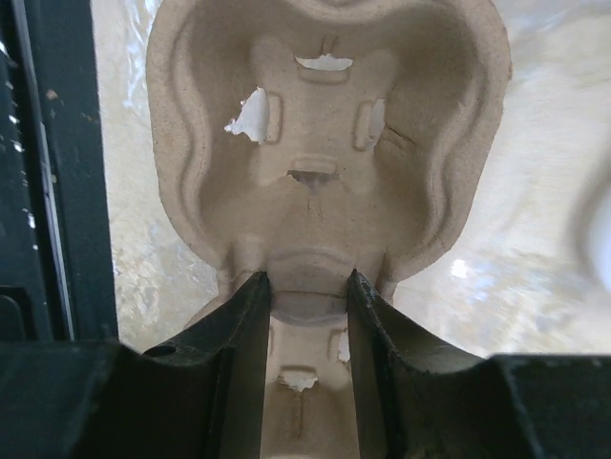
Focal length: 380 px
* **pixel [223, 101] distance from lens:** 4.9 inches
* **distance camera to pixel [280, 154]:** 6.1 inches
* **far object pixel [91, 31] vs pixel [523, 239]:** pixel [523, 239]
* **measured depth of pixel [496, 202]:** 8.3 inches
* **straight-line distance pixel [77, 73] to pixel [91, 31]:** 0.9 inches
